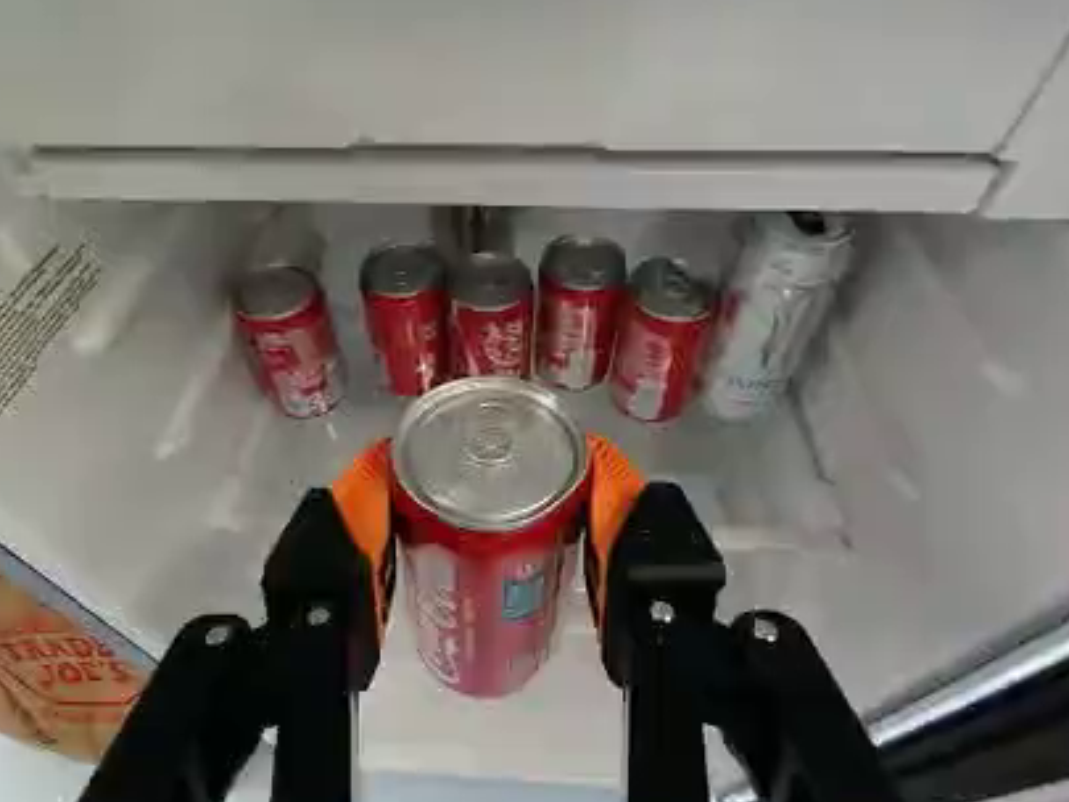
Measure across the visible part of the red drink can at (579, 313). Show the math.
Actual span ≈ 10.6 cm
Opposite edges: (576, 389), (583, 239)
Apparent span = √((583 − 576)² + (389 − 239)²) = 150 px
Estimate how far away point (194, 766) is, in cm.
10.7
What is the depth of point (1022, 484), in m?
0.250
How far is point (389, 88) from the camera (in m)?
0.184
